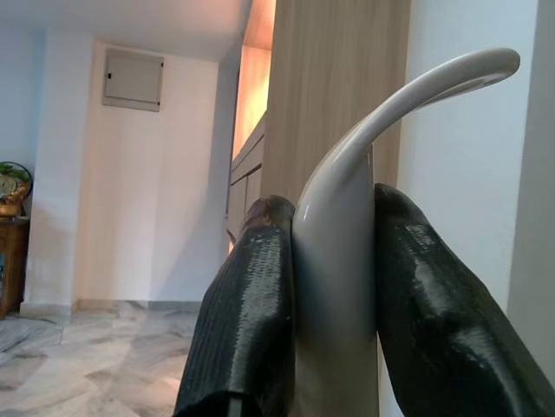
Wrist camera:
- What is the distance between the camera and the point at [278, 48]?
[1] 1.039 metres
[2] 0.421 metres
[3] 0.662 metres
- 1
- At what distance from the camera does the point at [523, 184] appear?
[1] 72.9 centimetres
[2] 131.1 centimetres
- 1
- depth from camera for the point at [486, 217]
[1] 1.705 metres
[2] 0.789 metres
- 2
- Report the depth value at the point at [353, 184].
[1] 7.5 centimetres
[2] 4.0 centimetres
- 1
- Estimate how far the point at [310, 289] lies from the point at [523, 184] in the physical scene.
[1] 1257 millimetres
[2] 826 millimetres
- 2
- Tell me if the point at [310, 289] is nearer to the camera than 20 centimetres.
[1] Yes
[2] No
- 1
